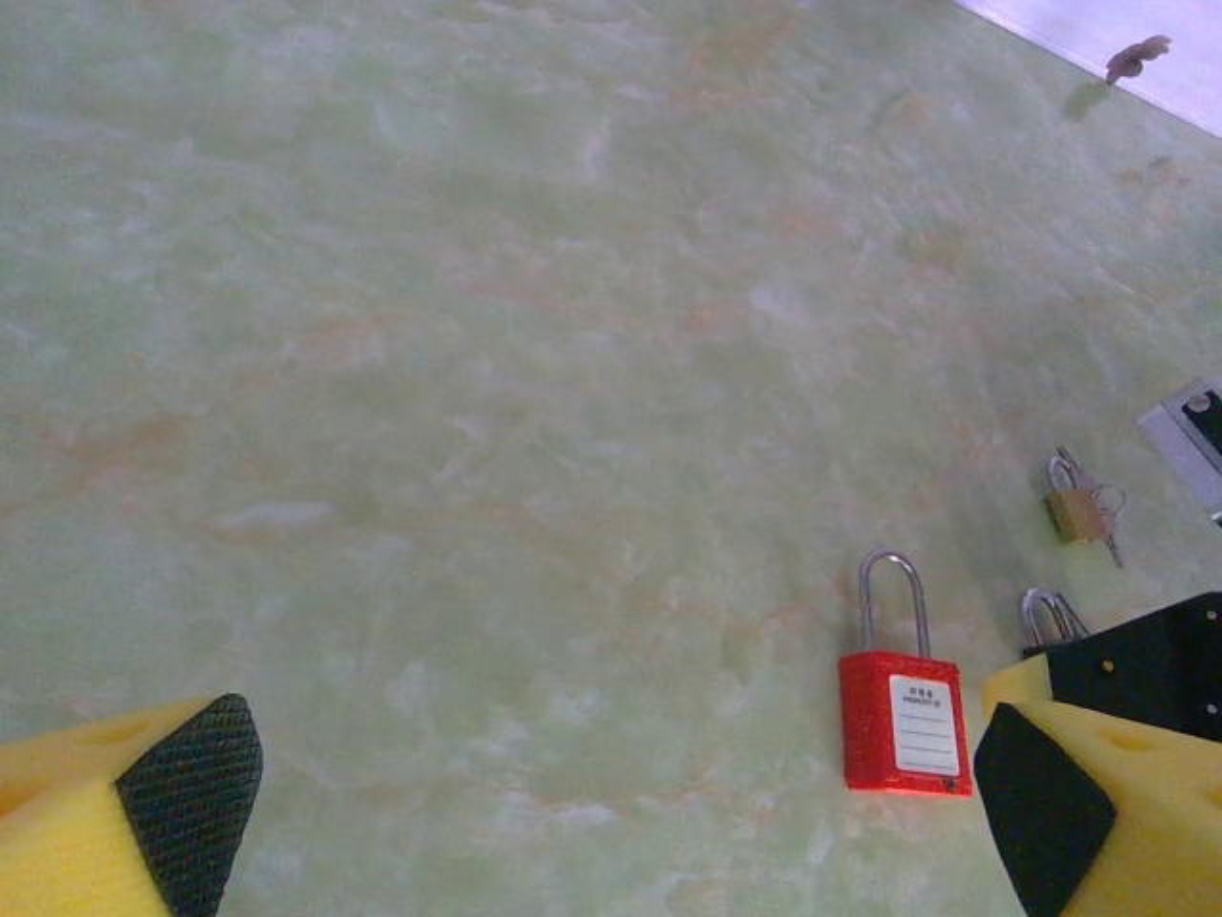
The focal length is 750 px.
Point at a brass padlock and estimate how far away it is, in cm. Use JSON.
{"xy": [1072, 505], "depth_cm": 34.9}
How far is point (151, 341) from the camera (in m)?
0.219
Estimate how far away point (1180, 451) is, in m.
0.214
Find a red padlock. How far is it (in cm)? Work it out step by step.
Position in the image: (902, 705)
Opposite edges: (841, 677), (957, 671)
Size in the image = sqrt((957 - 841)^2 + (677 - 671)^2) = 116 px
Physical size: about 4.2 cm
Depth = focal length * physical size / size in the image = 750 * 4.2 / 116 = 27.2 cm
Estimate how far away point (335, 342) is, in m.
0.242
